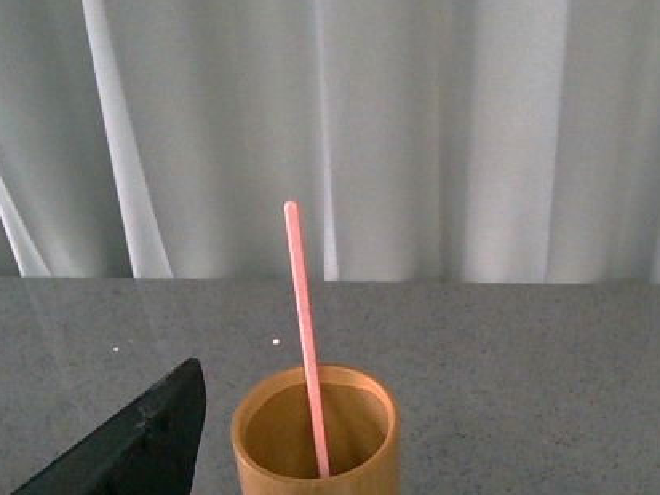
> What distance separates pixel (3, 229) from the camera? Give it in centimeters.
70.0
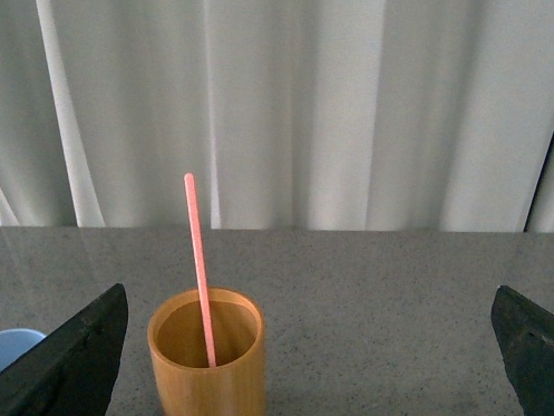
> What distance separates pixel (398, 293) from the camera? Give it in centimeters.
53.1
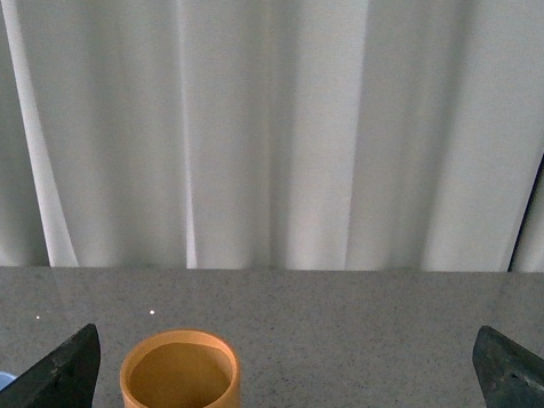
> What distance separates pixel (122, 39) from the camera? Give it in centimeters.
52.9
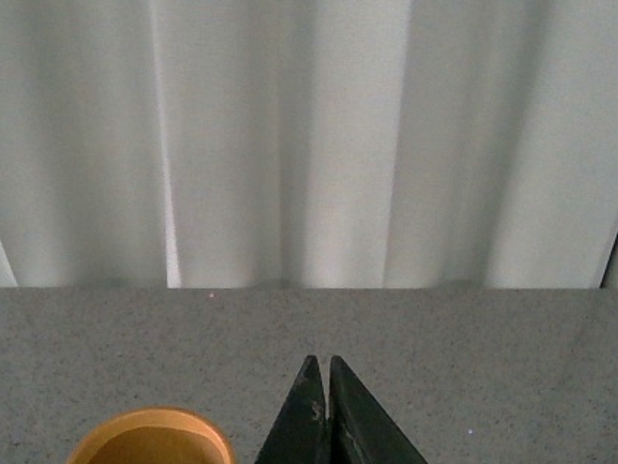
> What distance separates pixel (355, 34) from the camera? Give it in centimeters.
47.2
